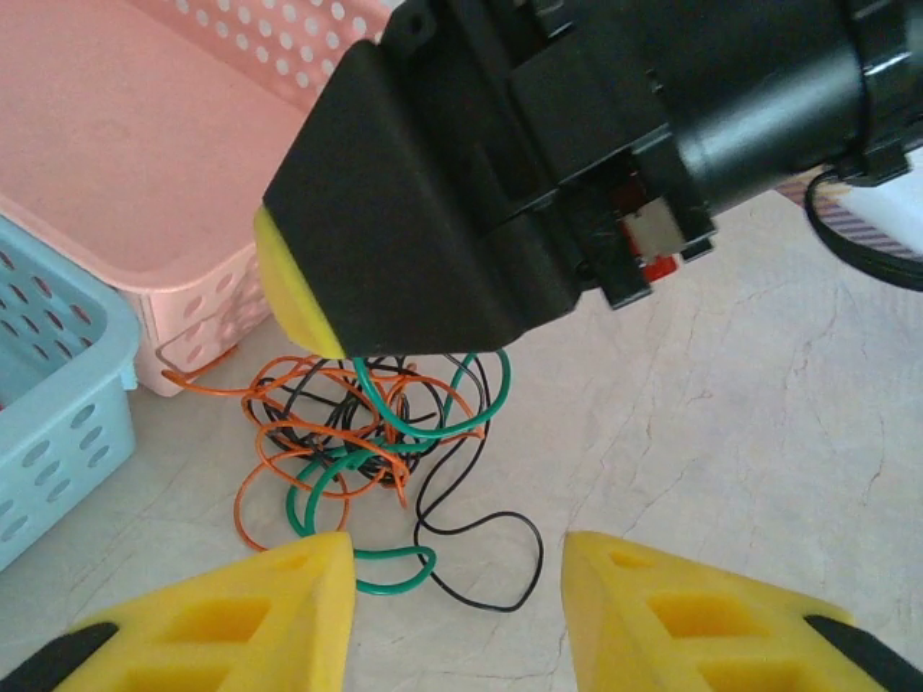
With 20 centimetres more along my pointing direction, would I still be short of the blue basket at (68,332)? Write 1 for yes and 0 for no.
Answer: 0
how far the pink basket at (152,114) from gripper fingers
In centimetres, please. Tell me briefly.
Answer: The gap between the jaw tips and the pink basket at (152,114) is about 31.9 centimetres.
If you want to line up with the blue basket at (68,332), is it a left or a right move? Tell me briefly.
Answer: To center on the blue basket at (68,332), the arm must translate left.
